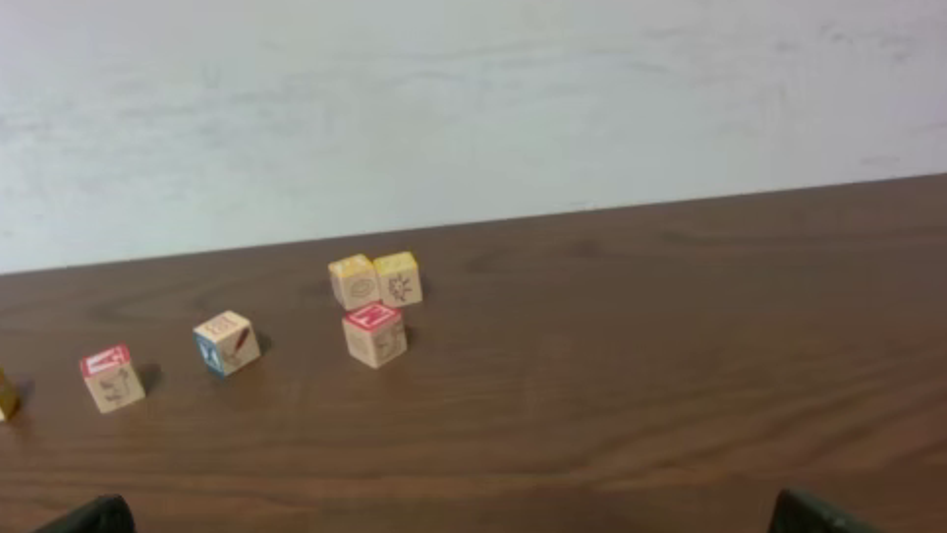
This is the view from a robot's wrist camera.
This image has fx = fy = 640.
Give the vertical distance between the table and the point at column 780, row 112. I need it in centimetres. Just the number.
7.1
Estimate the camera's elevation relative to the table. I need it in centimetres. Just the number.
24.4
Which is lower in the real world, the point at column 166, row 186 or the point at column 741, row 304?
point at column 741, row 304
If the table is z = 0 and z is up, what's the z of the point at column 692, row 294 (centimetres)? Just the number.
0.0
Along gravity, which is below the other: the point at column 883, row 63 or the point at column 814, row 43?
point at column 883, row 63
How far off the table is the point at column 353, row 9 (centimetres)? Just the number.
19.7
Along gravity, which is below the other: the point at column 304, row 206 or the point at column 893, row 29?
point at column 304, row 206
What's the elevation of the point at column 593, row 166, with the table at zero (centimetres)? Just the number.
4.0
